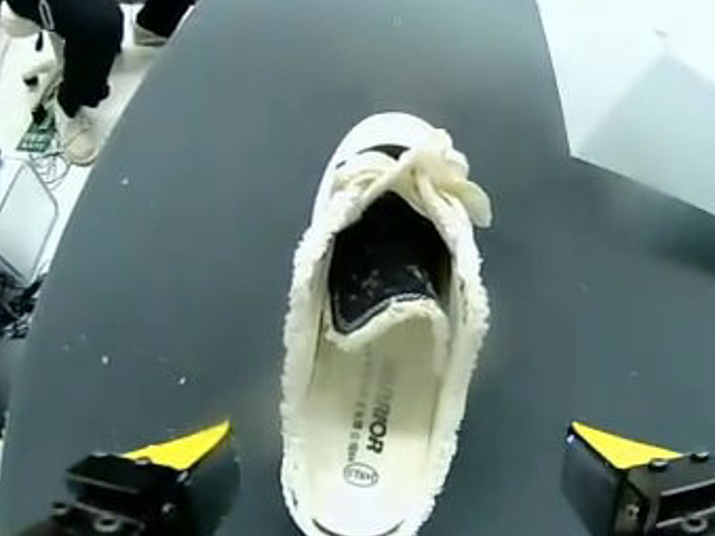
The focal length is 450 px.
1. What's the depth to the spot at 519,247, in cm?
30.7
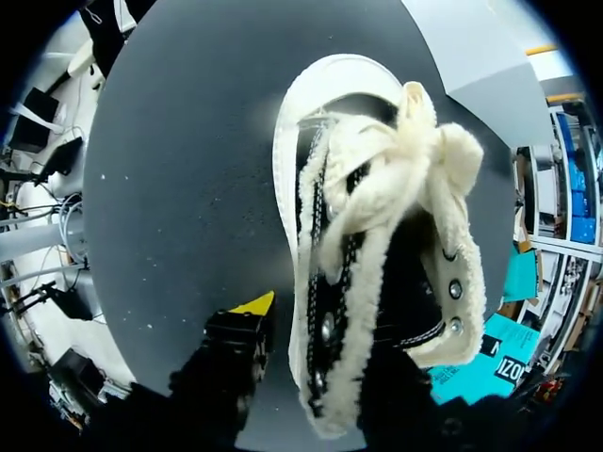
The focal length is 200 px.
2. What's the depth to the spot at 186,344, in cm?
11.8
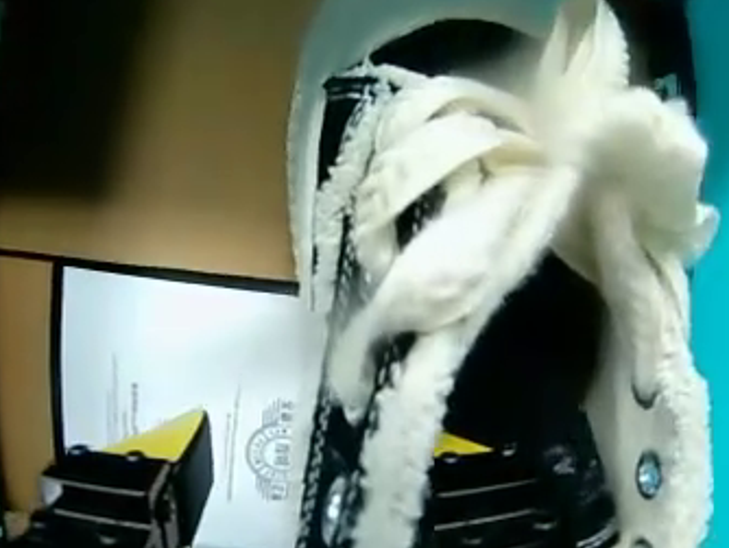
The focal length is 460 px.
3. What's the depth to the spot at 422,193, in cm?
6.9
